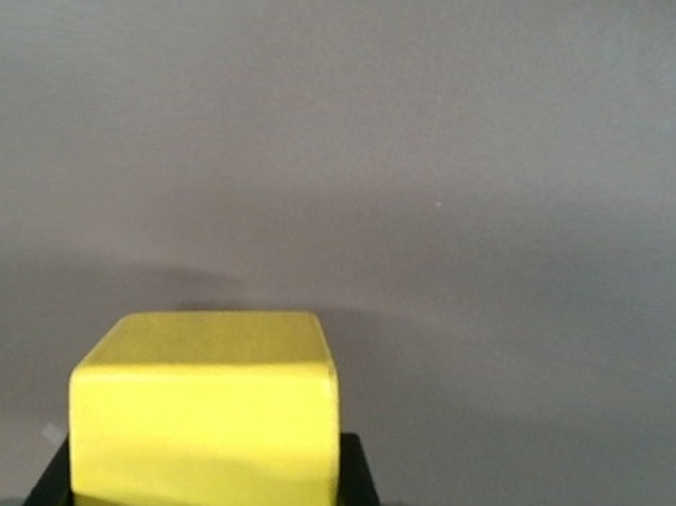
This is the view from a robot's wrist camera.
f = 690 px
depth check: the surface at x=613, y=453 vs the block seen at x=204, y=458, which is farther
the surface at x=613, y=453
depth from camera for the surface at x=417, y=352
Roughly is fine.
22 cm
Is the camera closer to the surface at x=59, y=128 than to the surface at x=345, y=466?
no
